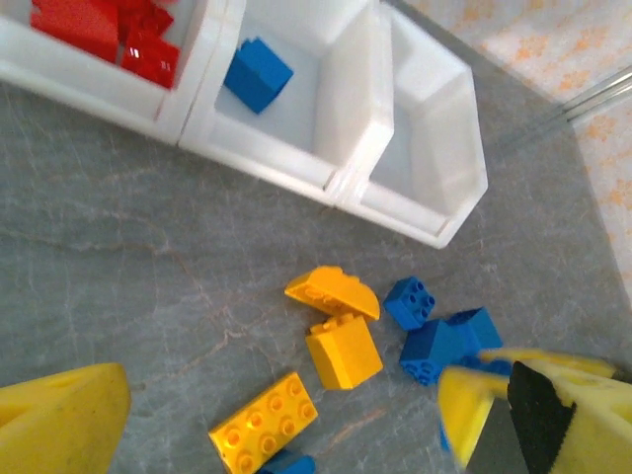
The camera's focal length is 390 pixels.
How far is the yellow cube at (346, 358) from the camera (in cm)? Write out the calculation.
Physical size ≈ 4.5 cm
Edges: (330, 318), (357, 384)
Apparent size = √((357 − 330)² + (384 − 318)²) = 71 px
Depth = focal length × physical size ÷ apparent size = 390 × 4.5 ÷ 71 = 24.7 cm
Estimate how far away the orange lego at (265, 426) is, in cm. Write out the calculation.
Physical size ≈ 6.4 cm
Edges: (222, 458), (309, 395)
Apparent size = √((309 − 222)² + (458 − 395)²) = 107 px
Depth = focal length × physical size ÷ apparent size = 390 × 6.4 ÷ 107 = 23.3 cm
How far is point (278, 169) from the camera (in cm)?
26.6
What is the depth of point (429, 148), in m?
0.391
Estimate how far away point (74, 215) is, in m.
0.219
